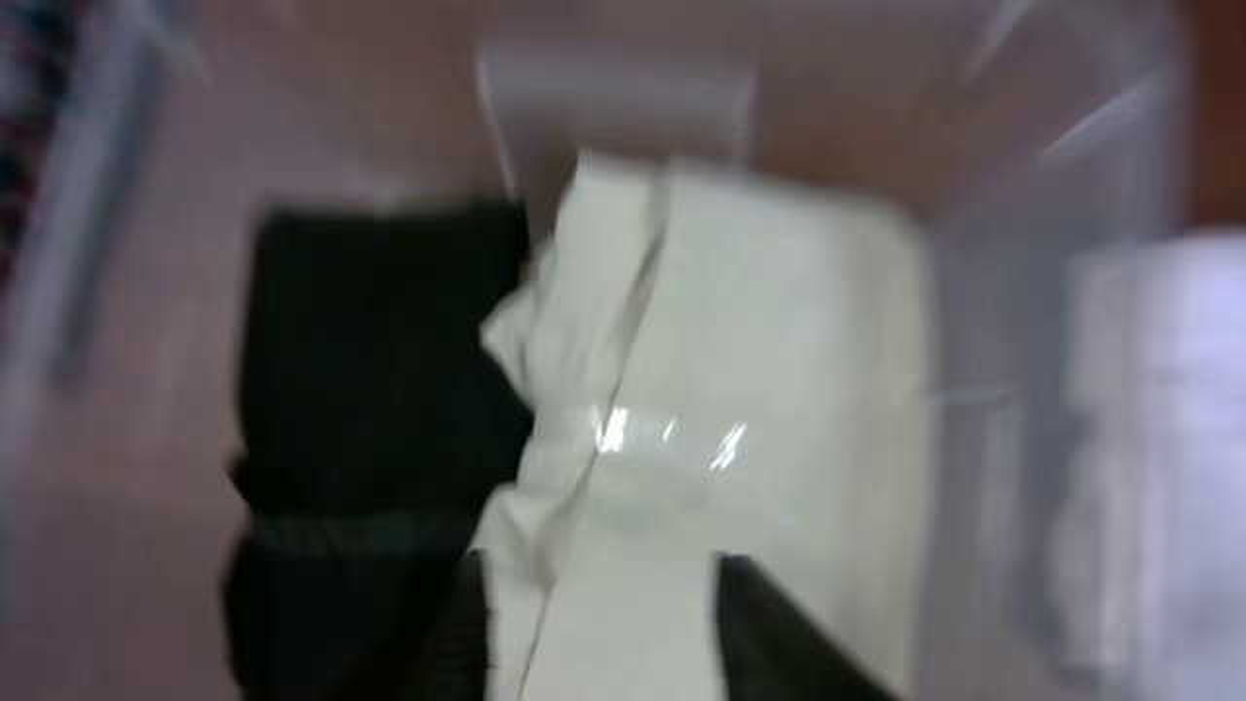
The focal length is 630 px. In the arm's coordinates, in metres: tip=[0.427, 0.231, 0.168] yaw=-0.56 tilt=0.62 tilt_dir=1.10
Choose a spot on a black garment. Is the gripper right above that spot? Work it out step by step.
Black garment: pixel (386, 419)
Spot straight below the gripper: (636, 525)
Offset right in the image ≈ -0.087 m
Offset up in the image ≈ 0.033 m
Image right, in the arm's axes = (cos(yaw), sin(yaw)) = (cos(-0.56), sin(-0.56)) = (0.847, -0.531)
Image up, in the arm's axes = (-sin(yaw), cos(yaw)) = (0.531, 0.847)
Move = offset right · image right + offset up · image up = -0.087 · (0.847, -0.531) + 0.033 · (0.531, 0.847) = (-0.056, 0.074) m
New position = tip + move = (0.427, 0.231) + (-0.056, 0.074) = (0.371, 0.305) m
Distance to move = √((-0.056)² + 0.074²) = 0.093 m
Lined up (within 0.02 m)? 0.093 ≥ 0.02, so no
